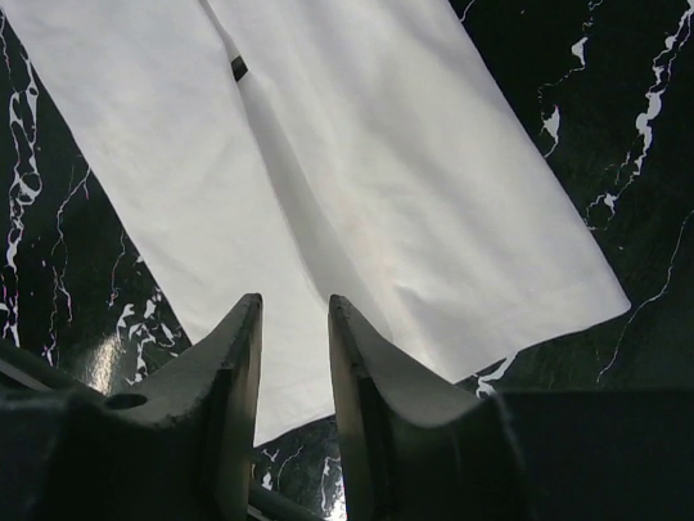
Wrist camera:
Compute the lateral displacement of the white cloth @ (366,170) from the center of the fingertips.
3.8 cm right
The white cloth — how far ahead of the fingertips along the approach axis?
12.2 cm
